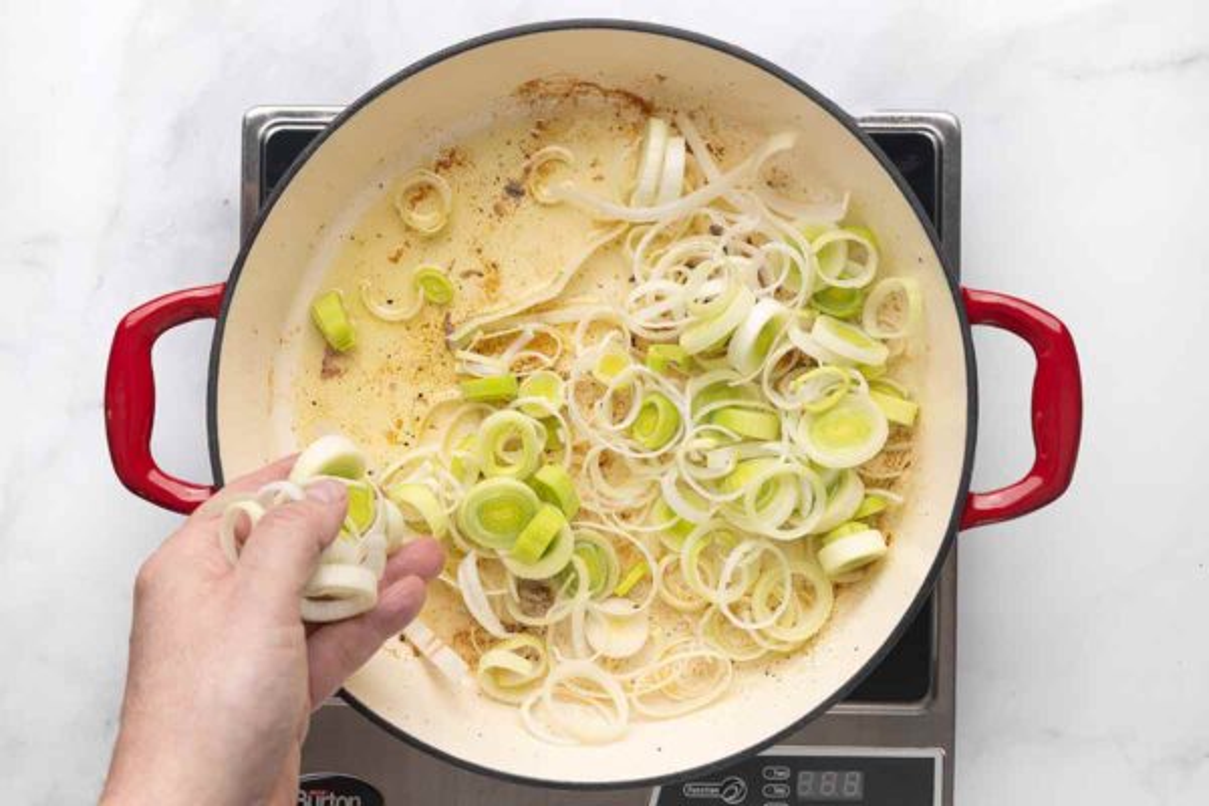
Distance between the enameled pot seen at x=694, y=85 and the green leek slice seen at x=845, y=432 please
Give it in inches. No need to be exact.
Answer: Close to 6 in.
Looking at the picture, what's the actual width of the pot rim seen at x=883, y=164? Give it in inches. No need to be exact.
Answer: roughly 12 in
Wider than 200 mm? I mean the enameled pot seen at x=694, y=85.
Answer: Yes.
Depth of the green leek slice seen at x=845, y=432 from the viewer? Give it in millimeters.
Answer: Around 867 mm.
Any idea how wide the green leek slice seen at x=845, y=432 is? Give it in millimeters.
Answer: 36 mm wide.
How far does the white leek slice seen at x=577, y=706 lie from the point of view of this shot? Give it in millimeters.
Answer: 881 mm, roughly.
